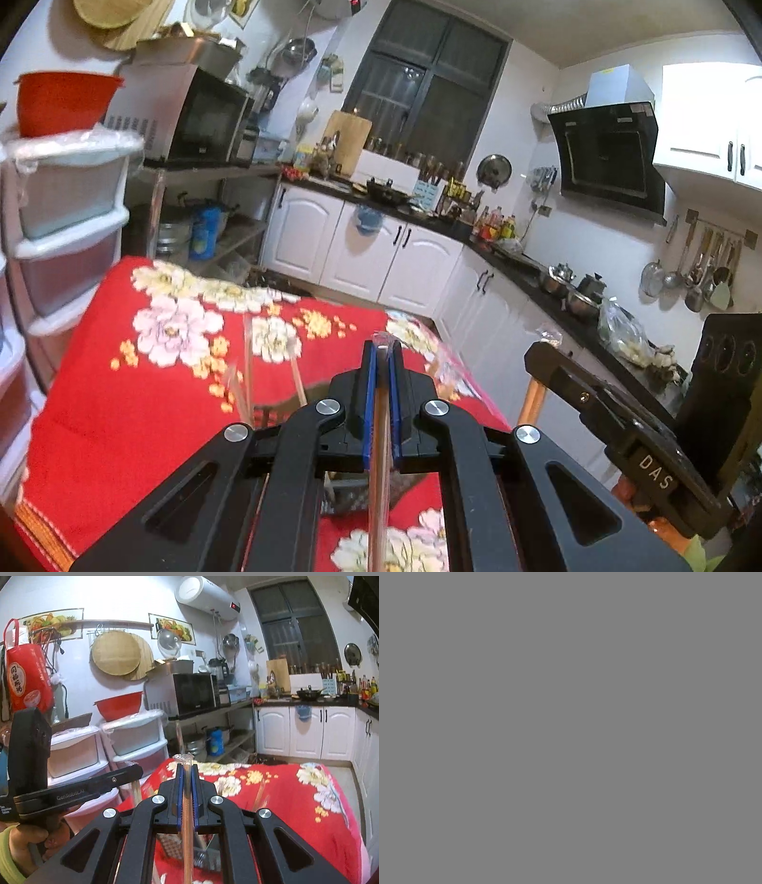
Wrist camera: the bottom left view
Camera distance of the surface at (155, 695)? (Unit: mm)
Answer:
Maybe 1039 mm.
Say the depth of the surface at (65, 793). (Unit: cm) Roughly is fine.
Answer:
Somewhere near 8 cm.
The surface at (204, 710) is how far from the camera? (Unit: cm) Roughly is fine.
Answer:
Somewhere near 110 cm.
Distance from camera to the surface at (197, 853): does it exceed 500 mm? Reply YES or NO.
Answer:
NO
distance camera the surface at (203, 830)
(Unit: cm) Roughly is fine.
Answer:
Close to 7 cm.
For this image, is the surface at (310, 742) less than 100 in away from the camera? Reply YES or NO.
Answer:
YES
